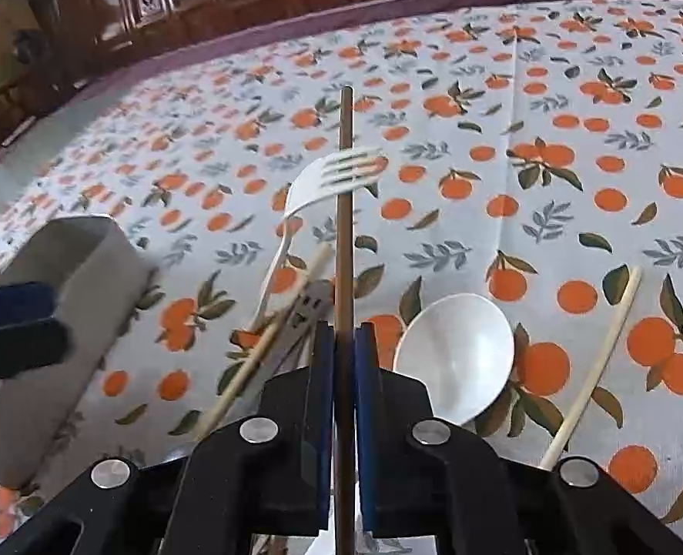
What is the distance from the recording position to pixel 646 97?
306mm

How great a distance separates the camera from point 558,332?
20.9cm

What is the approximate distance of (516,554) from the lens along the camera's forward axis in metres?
0.055

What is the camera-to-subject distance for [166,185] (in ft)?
1.462

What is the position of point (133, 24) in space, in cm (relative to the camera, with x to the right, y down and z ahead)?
(-81.5, -95.7, 151.7)

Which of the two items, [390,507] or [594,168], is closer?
[390,507]

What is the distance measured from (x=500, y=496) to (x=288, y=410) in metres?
0.044

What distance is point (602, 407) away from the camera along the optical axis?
177 millimetres

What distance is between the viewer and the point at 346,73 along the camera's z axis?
501 millimetres

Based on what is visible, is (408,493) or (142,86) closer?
(408,493)

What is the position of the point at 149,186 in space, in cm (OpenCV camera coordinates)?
(-20.0, -9.1, 46.0)

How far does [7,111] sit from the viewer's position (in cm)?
151.8

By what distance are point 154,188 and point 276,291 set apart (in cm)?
24.1

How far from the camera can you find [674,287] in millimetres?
198

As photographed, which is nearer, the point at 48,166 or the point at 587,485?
the point at 587,485

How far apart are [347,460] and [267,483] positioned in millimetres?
35

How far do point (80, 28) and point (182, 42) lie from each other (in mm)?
652

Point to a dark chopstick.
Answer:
(344, 242)
